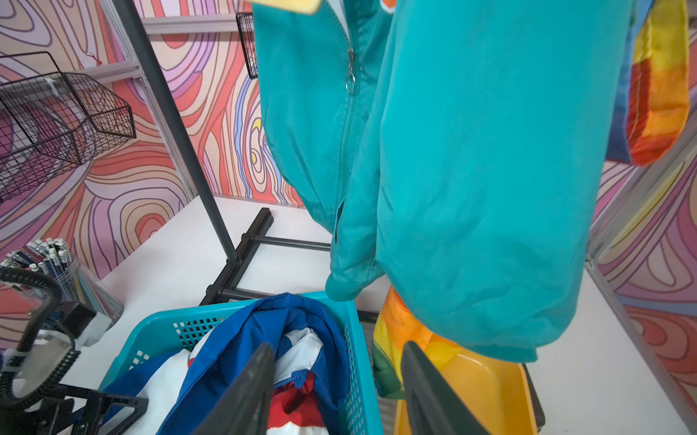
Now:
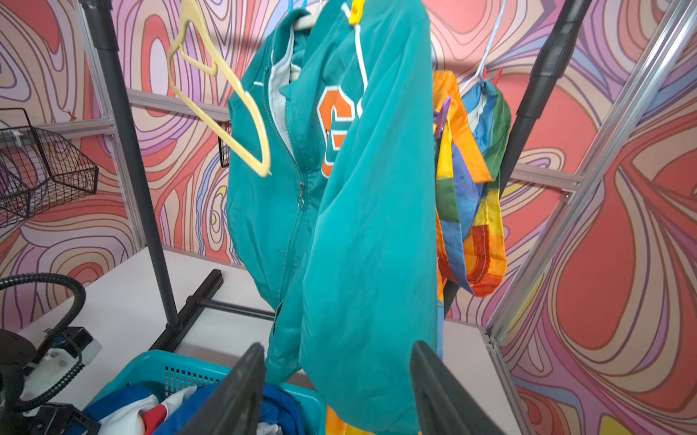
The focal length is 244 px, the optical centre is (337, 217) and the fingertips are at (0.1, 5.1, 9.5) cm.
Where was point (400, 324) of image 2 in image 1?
[537, 188]
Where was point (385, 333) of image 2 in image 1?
[510, 204]
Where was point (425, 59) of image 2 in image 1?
out of view
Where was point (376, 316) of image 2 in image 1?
[497, 178]
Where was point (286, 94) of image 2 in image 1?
out of view
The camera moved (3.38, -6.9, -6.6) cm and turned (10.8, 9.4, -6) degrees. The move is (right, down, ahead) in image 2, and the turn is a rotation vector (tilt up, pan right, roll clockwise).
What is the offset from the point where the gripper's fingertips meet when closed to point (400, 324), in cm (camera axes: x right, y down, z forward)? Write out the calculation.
In image 1: (537, 188)
Lens distortion: small
Corrected for the turn = (537, 188) rotated by (-10.8, -9.4, 6) degrees = (477, 252)
Disparity in x = 477 − 400 = 77 px
Pixels from centre = 477 − 337 = 140 px
Depth = (focal length × move right − pixels from centre × move ahead) ÷ disparity = (244 × 3.38 − 140 × (-6.6)) ÷ 77 = (824.72 − (-924)) ÷ 77 = 1748.72 ÷ 77 = 22.7 cm
Right of the camera ≈ 5.9 cm
Down from the camera ≈ 9.4 cm
Offset = (right, down, depth) − fingertips = (5.9, 9.4, 22.7) − (0.1, 5.1, 9.5) = (5.8, 4.3, 13.2) cm
Would the fingertips close on that exact spot? no
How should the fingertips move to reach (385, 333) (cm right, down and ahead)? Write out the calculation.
In image 1: (510, 204)
Lens distortion: small
Corrected for the turn = (510, 204) rotated by (-10.8, -9.4, 6) degrees = (456, 264)
Disparity in x = 456 − 385 = 71 px
Pixels from centre = 456 − 337 = 119 px
Depth = (focal length × move right − pixels from centre × move ahead) ÷ disparity = (244 × 3.38 − 119 × (-6.6)) ÷ 71 = (824.72 − (-785.4)) ÷ 71 = 1610.12 ÷ 71 = 22.7 cm
Right of the camera ≈ 4.5 cm
Down from the camera ≈ 10.1 cm
Offset = (right, down, depth) − fingertips = (4.5, 10.1, 22.7) − (0.1, 5.1, 9.5) = (4.4, 5.0, 13.2) cm
Would the fingertips close on that exact spot? no
